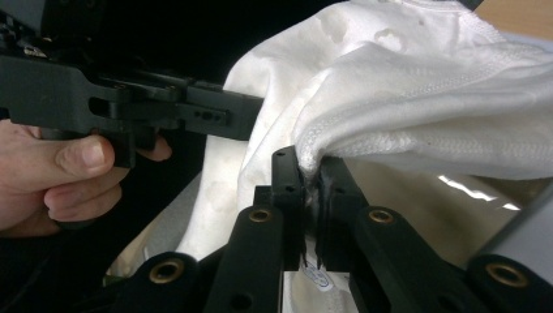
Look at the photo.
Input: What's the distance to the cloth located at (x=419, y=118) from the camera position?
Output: Approx. 0.095 metres.
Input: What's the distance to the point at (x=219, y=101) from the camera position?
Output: Approx. 0.141 metres.
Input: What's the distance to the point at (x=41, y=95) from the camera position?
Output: Approx. 0.120 metres.
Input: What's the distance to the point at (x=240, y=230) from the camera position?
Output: Approx. 0.063 metres.
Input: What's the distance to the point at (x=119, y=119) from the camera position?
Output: Approx. 0.123 metres.
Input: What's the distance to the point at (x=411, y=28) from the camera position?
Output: Approx. 0.147 metres.
